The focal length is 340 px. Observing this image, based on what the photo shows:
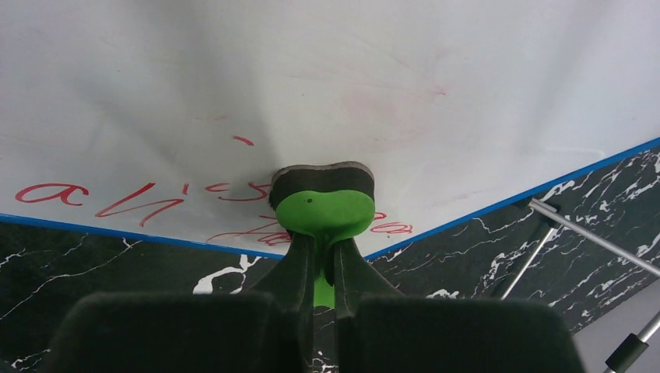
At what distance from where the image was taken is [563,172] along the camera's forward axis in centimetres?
15.0

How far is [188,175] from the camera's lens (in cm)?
12.1

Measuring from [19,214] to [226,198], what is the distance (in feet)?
0.242

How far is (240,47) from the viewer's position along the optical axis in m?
0.086

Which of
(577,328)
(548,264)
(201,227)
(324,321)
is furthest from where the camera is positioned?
(577,328)

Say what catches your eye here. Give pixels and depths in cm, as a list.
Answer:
- eraser (323, 207): 11.6 cm

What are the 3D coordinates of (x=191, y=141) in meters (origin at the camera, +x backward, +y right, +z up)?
(-0.109, -0.045, 0.016)

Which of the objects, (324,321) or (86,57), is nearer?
(86,57)

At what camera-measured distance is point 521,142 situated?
133 mm

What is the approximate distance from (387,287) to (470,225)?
229 mm

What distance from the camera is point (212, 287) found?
0.710 feet

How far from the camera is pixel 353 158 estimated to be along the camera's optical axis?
121 millimetres

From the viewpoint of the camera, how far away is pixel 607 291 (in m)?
0.449

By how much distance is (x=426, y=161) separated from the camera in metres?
0.130

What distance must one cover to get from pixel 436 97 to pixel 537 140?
0.185ft

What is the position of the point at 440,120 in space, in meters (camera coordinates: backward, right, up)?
(-0.116, 0.038, 0.024)

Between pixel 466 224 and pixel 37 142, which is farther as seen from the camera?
pixel 466 224

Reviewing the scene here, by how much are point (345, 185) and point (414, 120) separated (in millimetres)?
31
